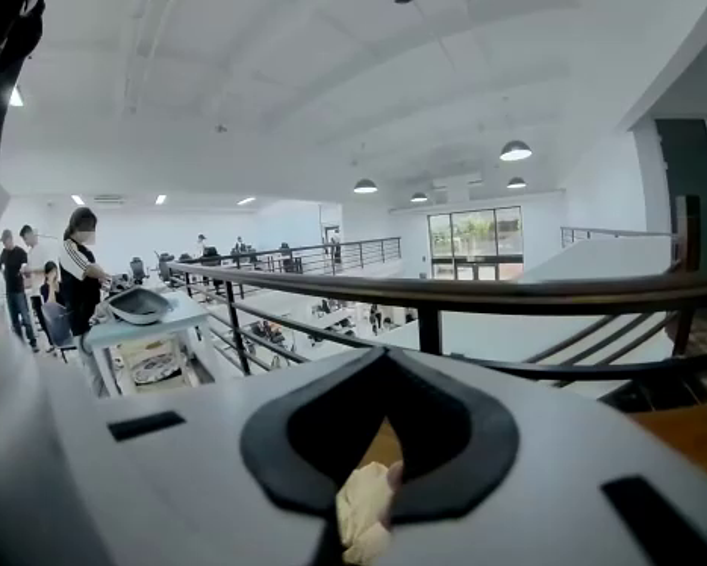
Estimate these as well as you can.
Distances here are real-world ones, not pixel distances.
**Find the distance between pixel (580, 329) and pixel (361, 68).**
13.1 ft

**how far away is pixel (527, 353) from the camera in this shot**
5.1 ft

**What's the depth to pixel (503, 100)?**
8.8 ft

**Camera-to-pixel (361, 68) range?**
7.8 ft

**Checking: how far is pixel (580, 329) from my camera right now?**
4.2 ft

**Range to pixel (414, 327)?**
7.8 ft

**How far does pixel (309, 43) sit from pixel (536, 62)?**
10.6 ft

